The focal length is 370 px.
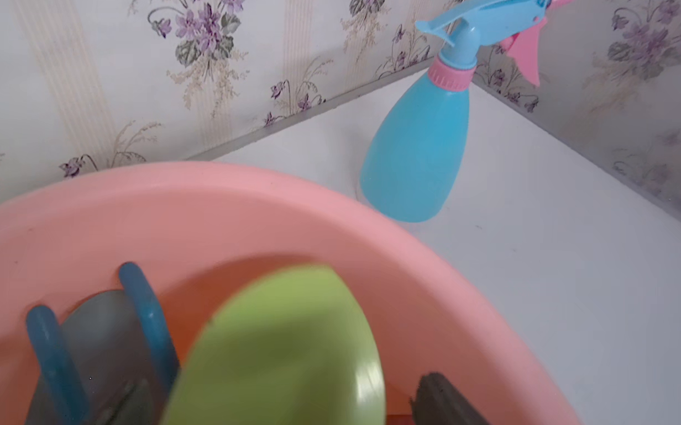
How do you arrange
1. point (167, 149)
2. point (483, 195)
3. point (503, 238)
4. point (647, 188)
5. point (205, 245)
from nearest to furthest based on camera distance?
point (205, 245) → point (167, 149) → point (503, 238) → point (483, 195) → point (647, 188)

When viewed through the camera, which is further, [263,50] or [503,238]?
[503,238]

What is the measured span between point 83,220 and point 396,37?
481 mm

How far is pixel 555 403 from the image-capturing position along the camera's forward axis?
11.4 cm

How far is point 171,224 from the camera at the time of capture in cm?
13.2

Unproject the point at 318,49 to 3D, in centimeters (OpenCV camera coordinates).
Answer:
(-2.8, -17.8, 42.1)

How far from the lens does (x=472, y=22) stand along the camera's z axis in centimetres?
25.5

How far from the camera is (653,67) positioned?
0.50 meters

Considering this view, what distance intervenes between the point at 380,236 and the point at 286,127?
0.34m

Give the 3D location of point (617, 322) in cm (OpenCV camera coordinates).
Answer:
(23.2, 8.6, 36.7)

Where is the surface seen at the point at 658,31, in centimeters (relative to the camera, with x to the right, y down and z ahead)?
(36.9, -20.3, 48.5)

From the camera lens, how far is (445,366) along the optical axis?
13.1cm

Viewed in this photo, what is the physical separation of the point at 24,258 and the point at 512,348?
154 millimetres

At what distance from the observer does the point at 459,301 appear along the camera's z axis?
12.4 centimetres

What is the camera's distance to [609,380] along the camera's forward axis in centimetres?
33.3

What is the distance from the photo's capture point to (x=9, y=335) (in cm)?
11.3

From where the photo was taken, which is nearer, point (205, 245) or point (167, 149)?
point (205, 245)

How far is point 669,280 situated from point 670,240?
0.178 feet

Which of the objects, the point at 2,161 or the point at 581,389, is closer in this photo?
the point at 2,161

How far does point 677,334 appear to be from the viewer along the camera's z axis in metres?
0.37

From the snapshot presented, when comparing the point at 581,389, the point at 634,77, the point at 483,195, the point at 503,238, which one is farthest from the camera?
the point at 634,77

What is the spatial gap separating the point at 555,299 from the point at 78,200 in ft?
1.25

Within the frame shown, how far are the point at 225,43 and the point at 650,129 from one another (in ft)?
1.77
